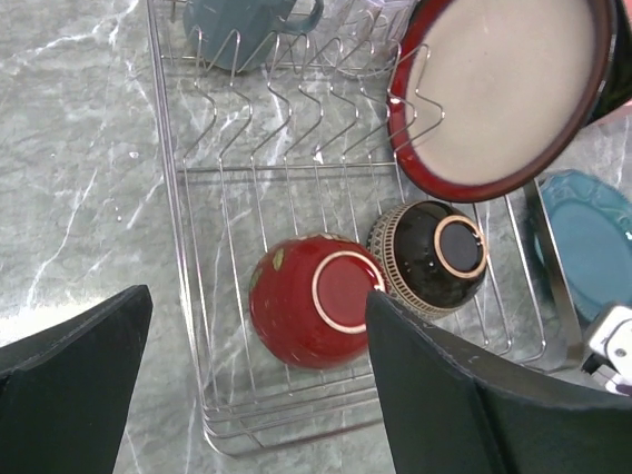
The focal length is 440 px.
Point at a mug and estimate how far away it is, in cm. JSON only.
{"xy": [235, 10], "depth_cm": 32.8}
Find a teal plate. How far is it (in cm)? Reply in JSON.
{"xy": [589, 213], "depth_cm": 52.0}
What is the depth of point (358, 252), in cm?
32.6
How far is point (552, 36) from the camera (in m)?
0.325
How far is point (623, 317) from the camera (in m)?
0.314
